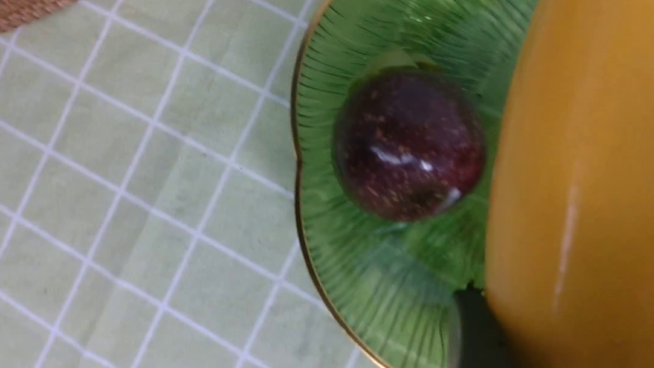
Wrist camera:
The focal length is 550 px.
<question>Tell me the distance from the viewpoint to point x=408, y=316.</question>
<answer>24.3cm.</answer>
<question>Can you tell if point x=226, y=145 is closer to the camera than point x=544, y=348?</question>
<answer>No.</answer>
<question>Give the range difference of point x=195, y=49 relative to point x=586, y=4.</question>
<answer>21.2cm.</answer>
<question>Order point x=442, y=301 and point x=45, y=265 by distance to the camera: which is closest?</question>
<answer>Point x=442, y=301.</answer>
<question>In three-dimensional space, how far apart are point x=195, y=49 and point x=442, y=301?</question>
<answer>18.2cm.</answer>
